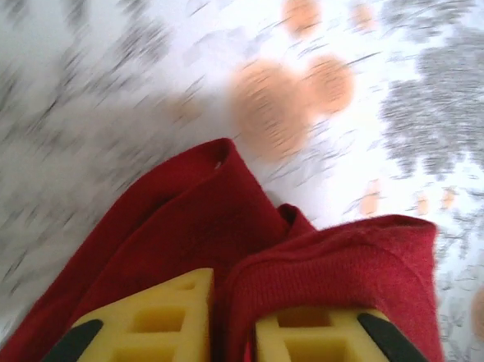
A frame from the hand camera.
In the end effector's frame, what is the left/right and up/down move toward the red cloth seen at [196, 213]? 1.2 cm to the left and 0.5 cm up.
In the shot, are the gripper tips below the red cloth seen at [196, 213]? Yes.
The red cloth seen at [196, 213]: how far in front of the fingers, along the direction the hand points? 2.9 cm.
